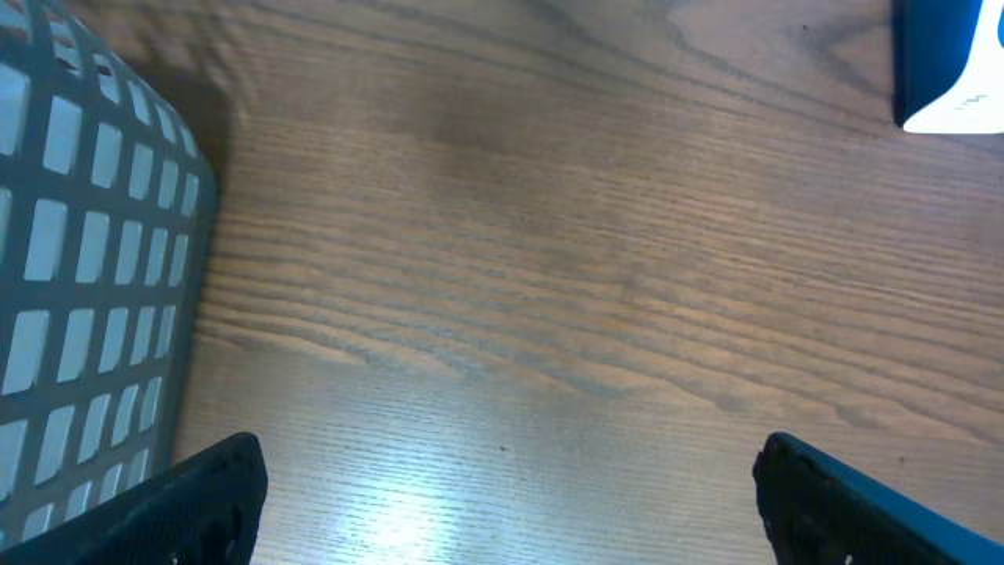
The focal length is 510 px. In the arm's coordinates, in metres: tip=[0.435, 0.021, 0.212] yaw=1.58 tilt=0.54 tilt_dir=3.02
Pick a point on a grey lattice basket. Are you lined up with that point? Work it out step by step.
Grey lattice basket: pixel (105, 178)
Spot straight below the gripper: (475, 367)
Offset right in the image ≈ -0.141 m
Offset up in the image ≈ 0.079 m
Image right, in the arm's axes = (cos(yaw), sin(yaw)) = (cos(1.58), sin(1.58)) = (-0.009, 1.000)
Image up, in the arm's axes = (-sin(yaw), cos(yaw)) = (-1.000, -0.009)
Move = offset right × image right + offset up × image up = -0.141 × (-0.009, 1.000) + 0.079 × (-1.000, -0.009) = (-0.078, -0.142) m
New position = tip + move = (0.435, 0.021) + (-0.078, -0.142) = (0.357, -0.121) m
Length of the move = √((-0.078)² + (-0.142)²) = 0.162 m
Lined up (within 0.02 m)? 0.162 ≥ 0.02, so no
